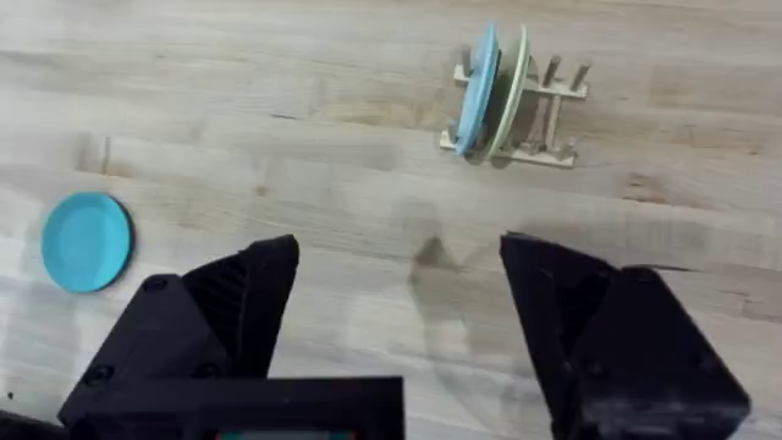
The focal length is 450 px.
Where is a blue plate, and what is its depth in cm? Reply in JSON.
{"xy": [86, 243], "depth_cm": 51.5}
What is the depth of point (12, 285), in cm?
53.2
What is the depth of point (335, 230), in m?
0.468
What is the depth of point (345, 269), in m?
0.462
